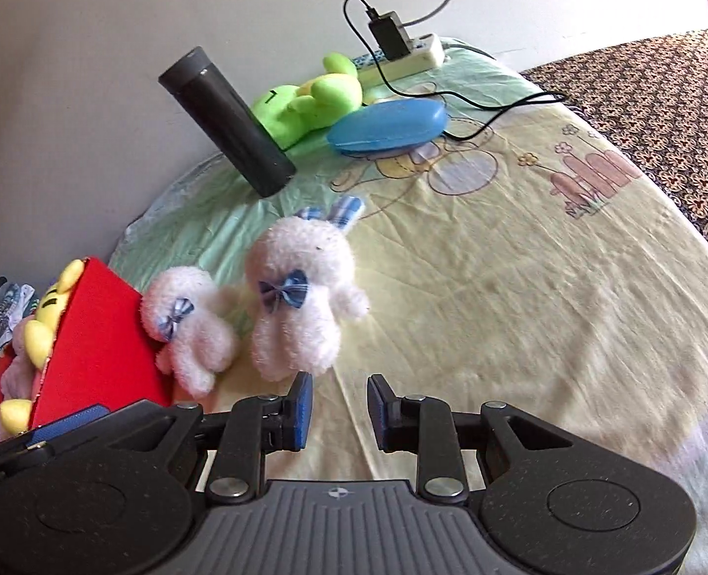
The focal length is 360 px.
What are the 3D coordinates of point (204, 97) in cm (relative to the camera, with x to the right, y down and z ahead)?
(-16.3, -21.1, 34.5)

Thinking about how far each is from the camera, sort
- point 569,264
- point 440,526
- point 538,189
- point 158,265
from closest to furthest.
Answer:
point 440,526 < point 569,264 < point 538,189 < point 158,265

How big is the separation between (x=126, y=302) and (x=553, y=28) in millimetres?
864

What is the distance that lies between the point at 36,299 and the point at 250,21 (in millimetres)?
890

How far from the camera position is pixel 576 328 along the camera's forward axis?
19.1cm

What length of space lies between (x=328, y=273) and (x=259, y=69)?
510 millimetres

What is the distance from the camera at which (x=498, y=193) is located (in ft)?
0.923

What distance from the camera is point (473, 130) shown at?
34.3 centimetres

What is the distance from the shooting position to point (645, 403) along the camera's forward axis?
0.145m

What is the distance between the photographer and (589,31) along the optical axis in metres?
0.523

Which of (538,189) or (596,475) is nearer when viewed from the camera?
(596,475)

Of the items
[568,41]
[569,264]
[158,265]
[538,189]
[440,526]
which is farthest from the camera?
[568,41]

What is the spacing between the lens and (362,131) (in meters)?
0.391

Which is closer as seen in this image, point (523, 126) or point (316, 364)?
point (316, 364)

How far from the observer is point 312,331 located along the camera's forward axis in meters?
0.234

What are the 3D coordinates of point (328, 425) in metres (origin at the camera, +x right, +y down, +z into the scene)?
(-0.016, 0.091, 0.231)

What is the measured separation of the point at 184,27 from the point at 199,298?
0.510 meters

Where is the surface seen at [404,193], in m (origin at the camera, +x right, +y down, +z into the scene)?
(0.048, -0.088, 0.334)

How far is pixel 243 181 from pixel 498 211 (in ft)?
1.254

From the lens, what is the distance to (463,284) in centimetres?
24.8

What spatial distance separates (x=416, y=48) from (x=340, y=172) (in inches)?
10.10

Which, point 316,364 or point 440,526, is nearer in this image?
point 440,526

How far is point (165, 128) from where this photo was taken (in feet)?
1.969
